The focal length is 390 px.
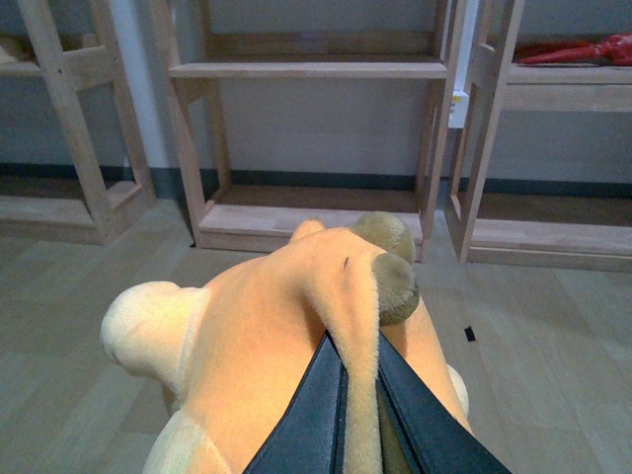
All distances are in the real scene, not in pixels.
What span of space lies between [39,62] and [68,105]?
0.103m

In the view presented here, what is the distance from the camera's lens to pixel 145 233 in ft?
3.944

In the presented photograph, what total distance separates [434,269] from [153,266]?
0.747 m

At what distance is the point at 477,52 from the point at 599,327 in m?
0.694

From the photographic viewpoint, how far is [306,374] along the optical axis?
0.075 meters

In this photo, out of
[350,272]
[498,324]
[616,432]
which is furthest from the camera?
[498,324]

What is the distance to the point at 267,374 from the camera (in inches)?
4.39

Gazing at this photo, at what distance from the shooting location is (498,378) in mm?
744

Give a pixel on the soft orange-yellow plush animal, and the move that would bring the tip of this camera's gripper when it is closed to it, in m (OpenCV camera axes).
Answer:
(286, 365), offset (-0.016, 0.012, 0.009)

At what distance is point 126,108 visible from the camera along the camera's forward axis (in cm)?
120.7

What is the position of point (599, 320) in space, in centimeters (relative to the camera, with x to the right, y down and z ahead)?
(63.4, 17.7, 86.6)

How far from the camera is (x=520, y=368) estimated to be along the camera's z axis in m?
0.763

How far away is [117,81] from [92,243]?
0.490m

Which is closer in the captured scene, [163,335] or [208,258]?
[163,335]

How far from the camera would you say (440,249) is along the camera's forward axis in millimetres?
1081

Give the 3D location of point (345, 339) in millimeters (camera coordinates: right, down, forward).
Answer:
(6, 20, 81)

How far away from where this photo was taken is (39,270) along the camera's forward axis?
105.3 cm

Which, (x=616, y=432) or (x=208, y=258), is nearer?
(x=616, y=432)
